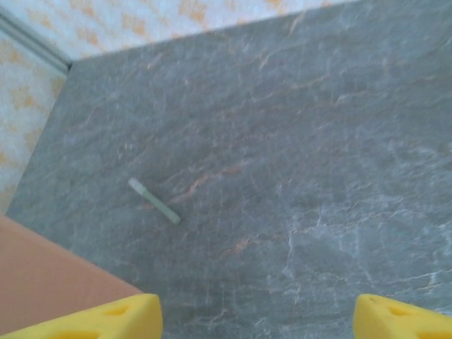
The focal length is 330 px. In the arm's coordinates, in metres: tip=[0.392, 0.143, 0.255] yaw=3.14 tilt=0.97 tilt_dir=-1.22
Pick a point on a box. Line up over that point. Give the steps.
Box: pixel (36, 282)
Where the gripper would land: (382, 327)
Offset right in the image ≈ -0.109 m
Offset up in the image ≈ 0.015 m
Image right, in the arm's axes = (cos(yaw), sin(yaw)) = (cos(3.14), sin(3.14)) = (-1.000, 0.002)
Image up, in the arm's axes = (-sin(yaw), cos(yaw)) = (-0.002, -1.000)
Move = offset right × image right + offset up × image up = -0.109 × (-1.000, 0.002) + 0.015 × (-0.002, -1.000) = (0.109, -0.015) m
Target = tip + move = (0.392, 0.143) + (0.109, -0.015) = (0.501, 0.128) m
Length of the move = √(0.109² + (-0.015)²) = 0.110 m
Lined up already (within 0.02 m)? 0.110 ≥ 0.02, so no
